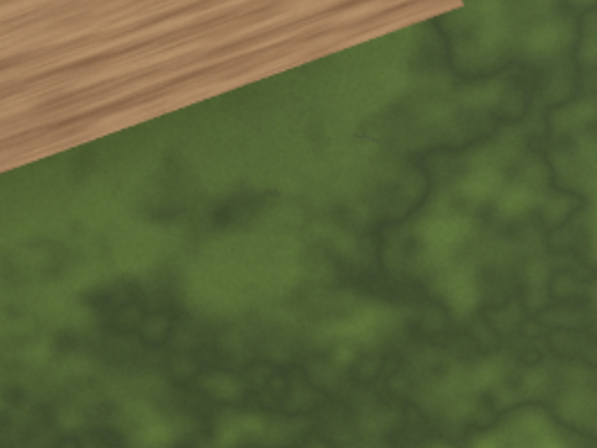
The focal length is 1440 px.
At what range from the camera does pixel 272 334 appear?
285mm

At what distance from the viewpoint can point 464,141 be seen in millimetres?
271

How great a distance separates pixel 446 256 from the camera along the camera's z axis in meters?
0.28

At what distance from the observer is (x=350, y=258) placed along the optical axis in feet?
0.92

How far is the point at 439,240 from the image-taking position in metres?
0.28

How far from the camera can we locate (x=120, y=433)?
0.960 feet
